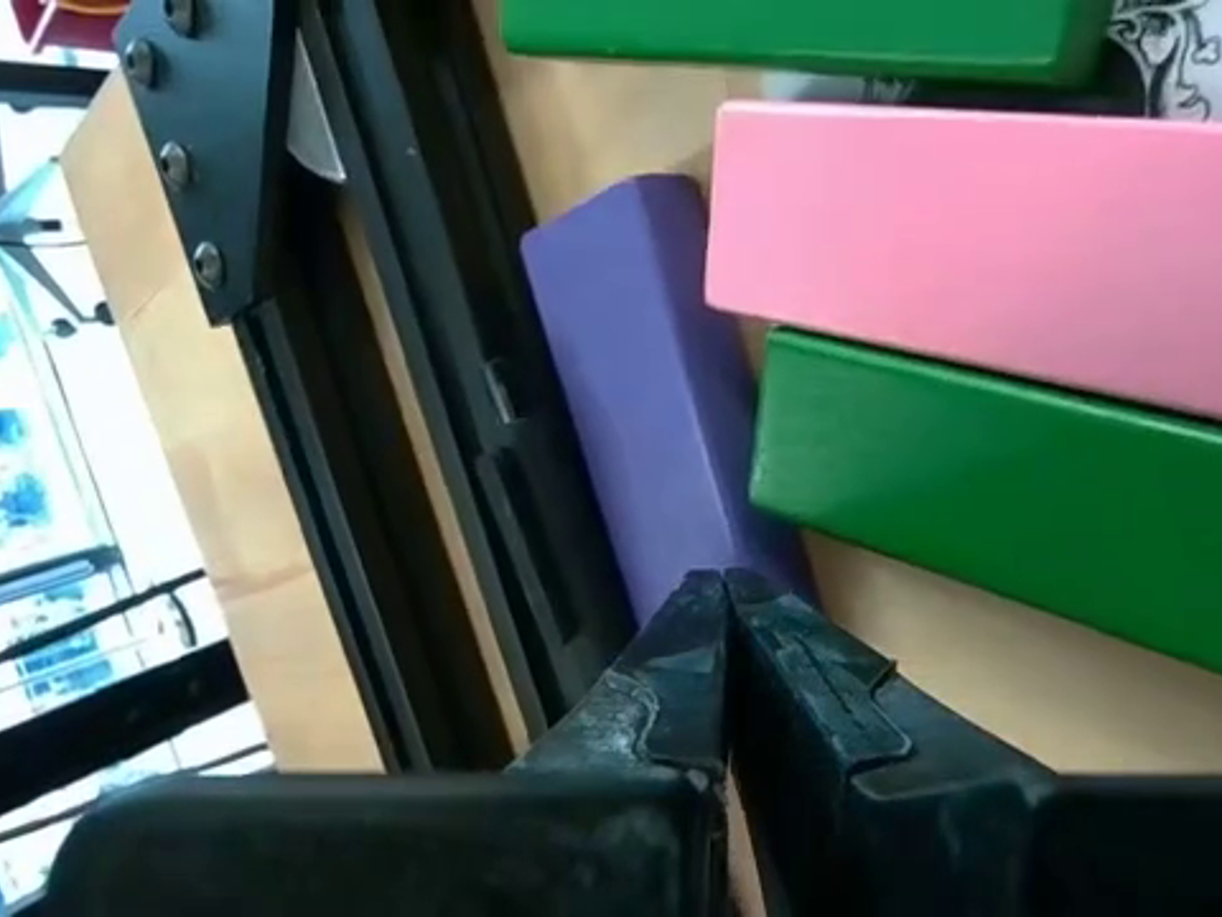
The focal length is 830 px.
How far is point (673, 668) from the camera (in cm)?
7.5
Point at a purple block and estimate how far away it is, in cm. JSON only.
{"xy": [658, 380], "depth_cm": 11.3}
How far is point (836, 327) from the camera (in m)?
0.091
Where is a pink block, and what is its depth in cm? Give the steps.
Position in the image: (1200, 268)
Edges: (1084, 387), (1096, 117)
Apparent size = √((1096 - 1084)² + (387 - 117)²) = 270 px
Real size ≈ 2.4 cm
Depth = focal length · real size / apparent size = 830 · 2.4 / 270 = 7.4 cm
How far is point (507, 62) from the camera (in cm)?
13.4
